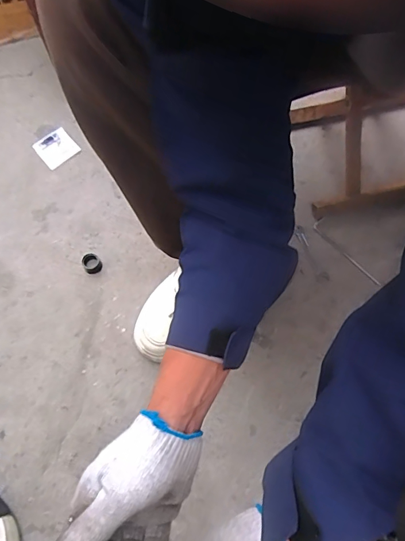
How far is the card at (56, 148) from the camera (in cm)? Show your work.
Opposite edges: (40, 158), (71, 137)
Actual size ≈ 7.6 cm
Size in the image = √((71 - 40)² + (158 - 137)²) = 37 px
Focal length ≈ 410 px
Distance = focal length · actual size / size in the image = 410 · 7.6 / 37 = 84.2 cm
